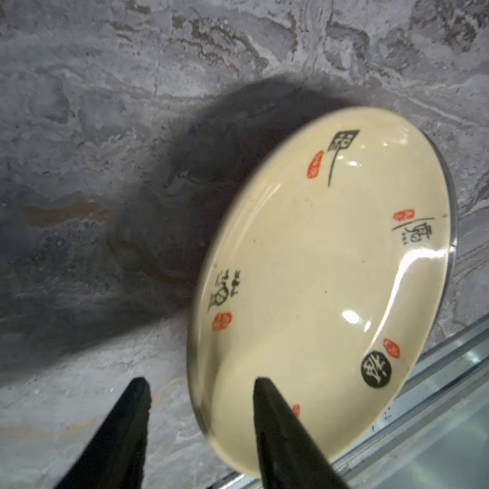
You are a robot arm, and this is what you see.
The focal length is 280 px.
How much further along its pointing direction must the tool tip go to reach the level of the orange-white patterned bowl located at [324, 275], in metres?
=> Approx. 0.054 metres.
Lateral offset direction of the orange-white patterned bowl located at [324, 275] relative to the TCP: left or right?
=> Right.
